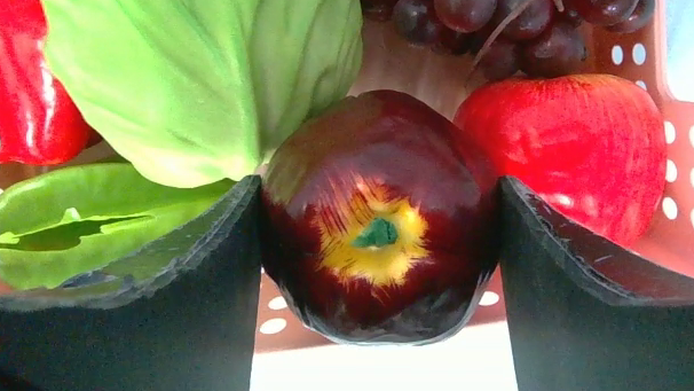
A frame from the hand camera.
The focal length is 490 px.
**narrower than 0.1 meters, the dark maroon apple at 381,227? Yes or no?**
Yes.

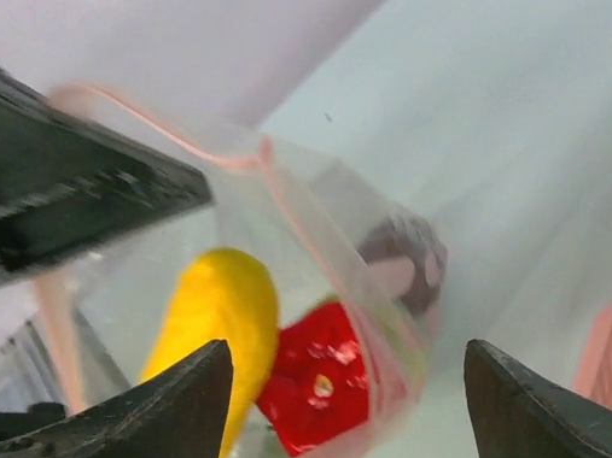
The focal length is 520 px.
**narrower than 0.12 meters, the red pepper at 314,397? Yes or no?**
Yes.

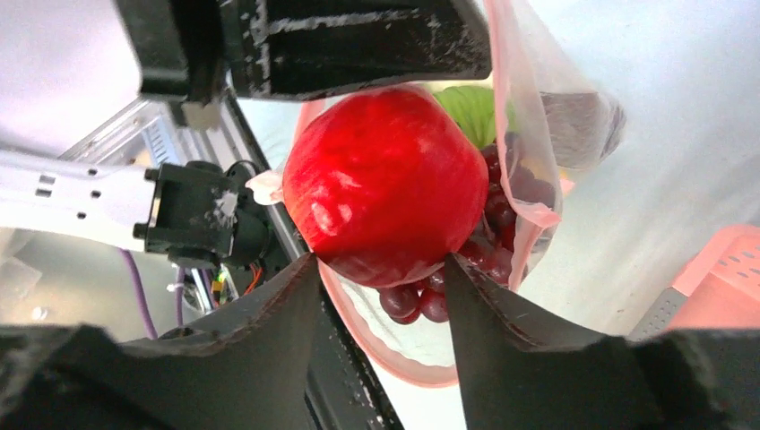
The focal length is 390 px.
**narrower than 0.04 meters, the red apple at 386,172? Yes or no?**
No.

